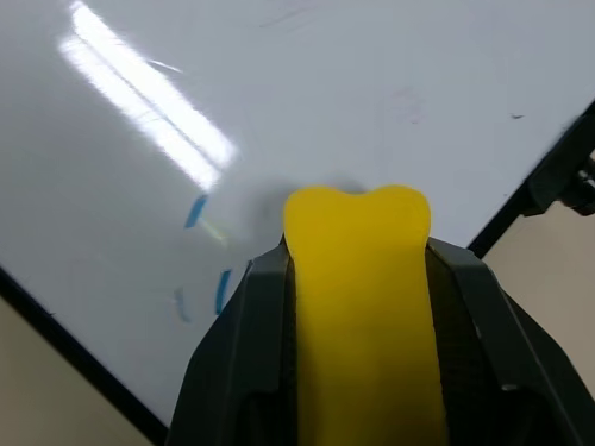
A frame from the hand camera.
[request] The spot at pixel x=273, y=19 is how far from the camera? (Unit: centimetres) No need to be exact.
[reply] Around 11 cm.
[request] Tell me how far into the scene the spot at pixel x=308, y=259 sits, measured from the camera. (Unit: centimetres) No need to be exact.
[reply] Its depth is about 9 cm.
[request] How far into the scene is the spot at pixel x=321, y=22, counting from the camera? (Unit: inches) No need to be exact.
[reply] It's roughly 5 in from the lens.
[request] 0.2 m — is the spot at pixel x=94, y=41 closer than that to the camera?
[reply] Yes.
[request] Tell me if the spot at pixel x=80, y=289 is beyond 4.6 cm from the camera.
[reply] Yes.
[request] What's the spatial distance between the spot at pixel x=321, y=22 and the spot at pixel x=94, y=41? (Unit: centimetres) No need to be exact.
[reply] The distance is about 5 cm.
